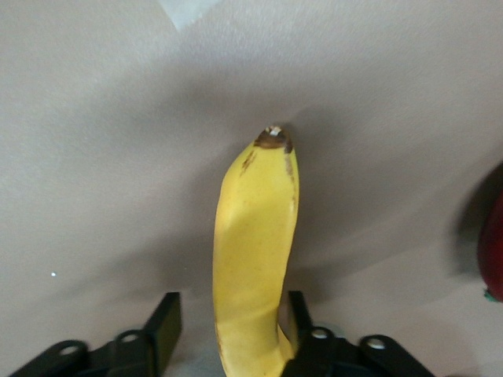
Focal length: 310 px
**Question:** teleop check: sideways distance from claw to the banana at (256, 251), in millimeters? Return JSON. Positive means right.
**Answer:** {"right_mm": 12}

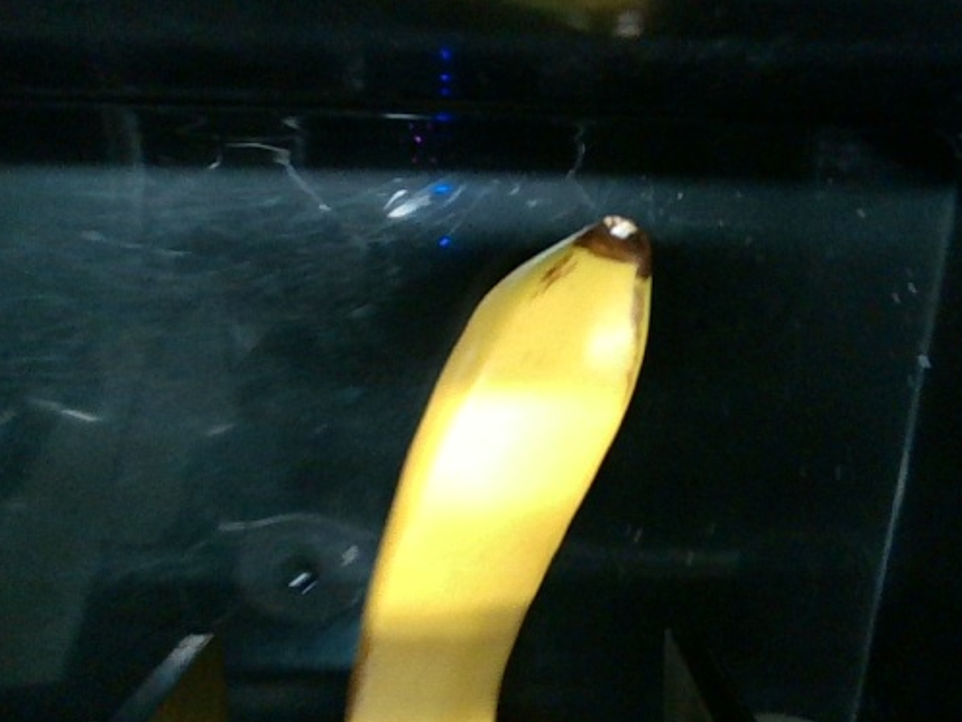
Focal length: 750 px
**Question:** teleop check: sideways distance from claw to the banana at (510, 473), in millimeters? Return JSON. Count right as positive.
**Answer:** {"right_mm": 13}

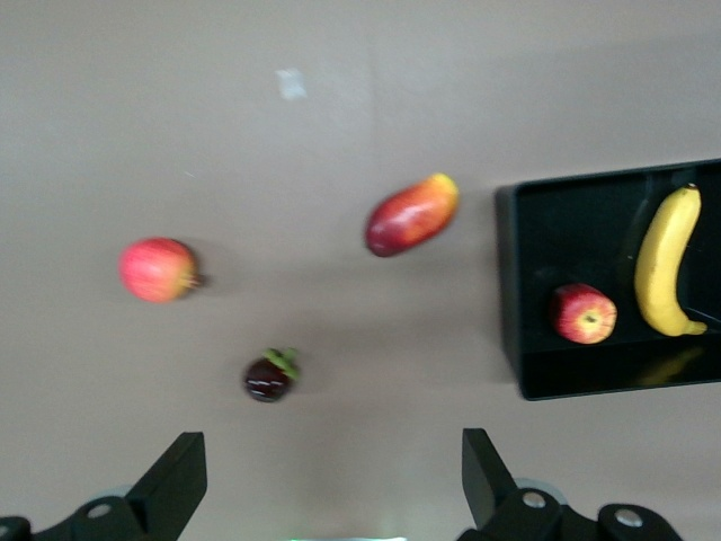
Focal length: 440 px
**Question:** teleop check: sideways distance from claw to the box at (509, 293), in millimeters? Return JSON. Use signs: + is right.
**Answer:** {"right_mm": 176}

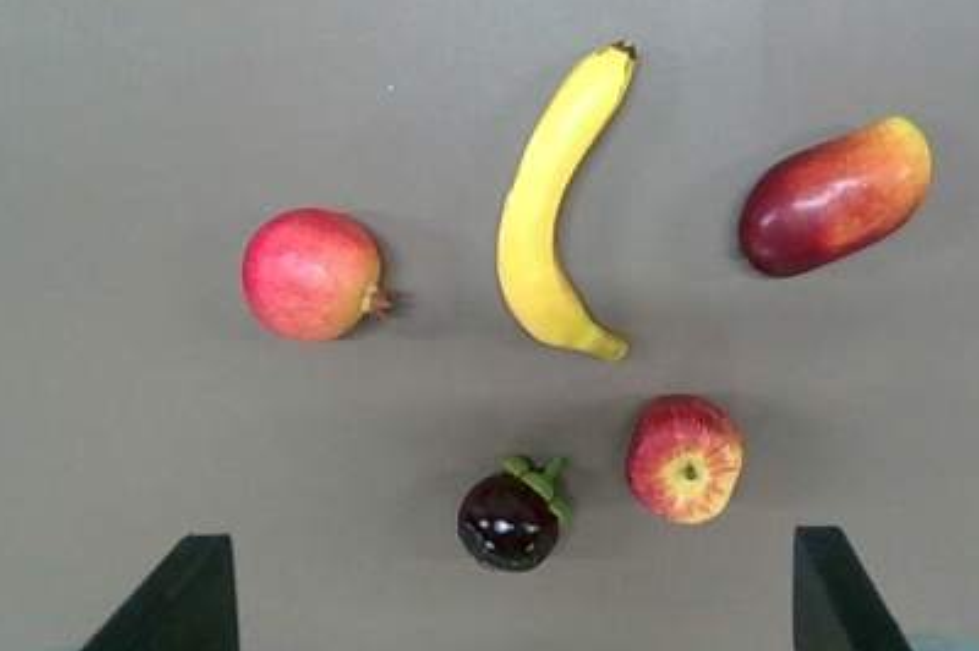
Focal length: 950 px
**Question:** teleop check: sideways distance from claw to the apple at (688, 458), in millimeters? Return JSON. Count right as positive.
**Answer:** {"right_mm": 71}

